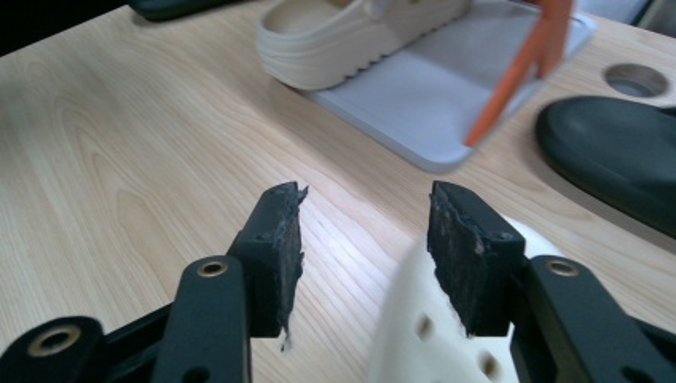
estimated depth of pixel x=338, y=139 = 11.3 inches
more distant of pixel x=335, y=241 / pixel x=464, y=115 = pixel x=464, y=115
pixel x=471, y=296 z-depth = 3.1 inches
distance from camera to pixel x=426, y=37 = 13.9 inches
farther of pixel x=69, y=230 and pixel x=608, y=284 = pixel x=69, y=230
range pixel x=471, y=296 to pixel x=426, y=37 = 13.2 inches
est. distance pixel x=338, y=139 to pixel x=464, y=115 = 4.1 inches
